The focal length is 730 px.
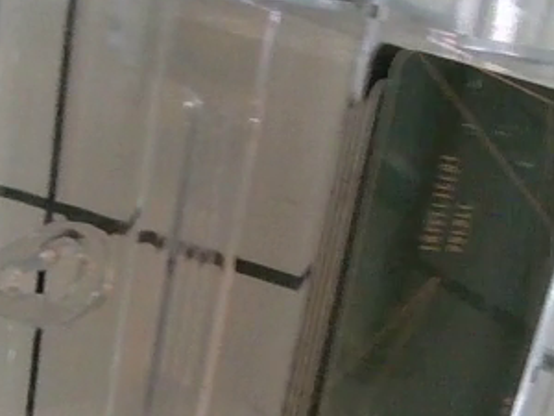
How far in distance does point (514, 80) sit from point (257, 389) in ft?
0.387

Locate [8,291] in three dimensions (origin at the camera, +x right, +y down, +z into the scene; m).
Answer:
(-0.092, 0.029, 0.247)

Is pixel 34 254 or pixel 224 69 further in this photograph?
pixel 34 254

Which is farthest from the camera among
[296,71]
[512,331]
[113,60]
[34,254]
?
[34,254]

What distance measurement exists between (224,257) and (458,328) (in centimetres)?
9.5

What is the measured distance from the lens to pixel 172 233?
21.1cm

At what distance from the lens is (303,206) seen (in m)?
0.190

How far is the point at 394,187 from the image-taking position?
3.99 inches

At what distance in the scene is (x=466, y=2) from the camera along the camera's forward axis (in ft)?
0.550

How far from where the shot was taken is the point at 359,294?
0.102 metres

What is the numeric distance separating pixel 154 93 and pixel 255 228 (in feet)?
0.166

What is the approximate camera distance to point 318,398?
103 millimetres

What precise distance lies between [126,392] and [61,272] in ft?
0.146

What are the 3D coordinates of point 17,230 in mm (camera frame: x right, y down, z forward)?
(-87, 8, 244)

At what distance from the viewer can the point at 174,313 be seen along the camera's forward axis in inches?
8.36

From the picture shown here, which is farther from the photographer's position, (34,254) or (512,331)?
(34,254)

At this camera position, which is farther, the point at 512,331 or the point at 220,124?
the point at 220,124

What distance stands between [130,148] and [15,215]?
55mm

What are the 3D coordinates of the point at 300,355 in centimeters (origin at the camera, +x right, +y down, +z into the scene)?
(0.3, 2.1, 10.4)

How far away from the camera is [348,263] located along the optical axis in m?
0.100

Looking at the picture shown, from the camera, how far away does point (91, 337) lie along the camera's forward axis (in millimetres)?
229

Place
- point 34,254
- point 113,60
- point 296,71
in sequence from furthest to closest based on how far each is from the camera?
point 34,254, point 113,60, point 296,71

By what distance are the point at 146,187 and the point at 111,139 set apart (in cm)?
1.9
